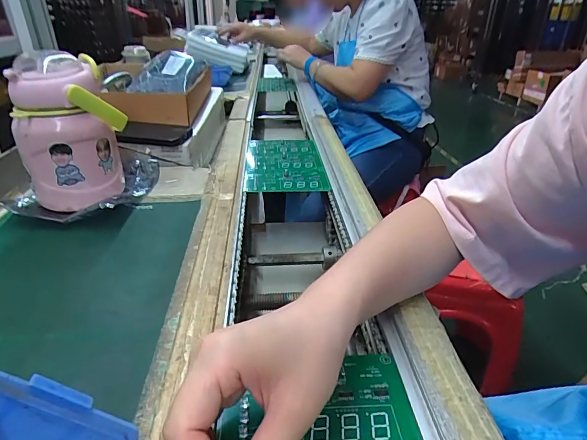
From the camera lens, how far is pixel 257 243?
61.9 cm

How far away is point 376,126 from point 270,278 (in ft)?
2.481

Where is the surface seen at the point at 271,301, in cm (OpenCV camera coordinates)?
(-2.6, 9.6, 45.3)

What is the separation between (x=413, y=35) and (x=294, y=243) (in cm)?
73.6

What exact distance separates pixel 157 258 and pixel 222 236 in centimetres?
7.0

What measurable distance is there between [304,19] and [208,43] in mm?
877

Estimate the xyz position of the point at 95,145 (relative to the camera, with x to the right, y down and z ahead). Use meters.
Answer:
(-0.223, -0.084, 0.435)

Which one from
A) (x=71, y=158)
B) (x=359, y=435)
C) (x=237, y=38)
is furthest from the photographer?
(x=237, y=38)

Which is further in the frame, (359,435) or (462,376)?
(462,376)

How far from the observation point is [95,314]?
12.44 inches

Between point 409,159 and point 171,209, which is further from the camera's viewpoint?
point 409,159

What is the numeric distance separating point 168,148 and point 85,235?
0.658ft

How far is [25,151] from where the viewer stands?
0.419 metres

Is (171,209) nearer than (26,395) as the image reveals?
No

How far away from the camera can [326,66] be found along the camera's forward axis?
105.0 centimetres

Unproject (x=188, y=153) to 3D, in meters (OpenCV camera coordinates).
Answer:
(-0.159, -0.101, 0.582)

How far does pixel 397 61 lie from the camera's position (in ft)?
3.339

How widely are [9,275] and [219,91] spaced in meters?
0.675

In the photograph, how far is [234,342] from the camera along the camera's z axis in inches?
7.46

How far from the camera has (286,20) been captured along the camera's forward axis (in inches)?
82.64

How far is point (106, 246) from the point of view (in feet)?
1.298

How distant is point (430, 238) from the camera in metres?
0.328

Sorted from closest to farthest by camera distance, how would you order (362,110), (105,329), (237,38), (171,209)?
(105,329) < (171,209) < (362,110) < (237,38)
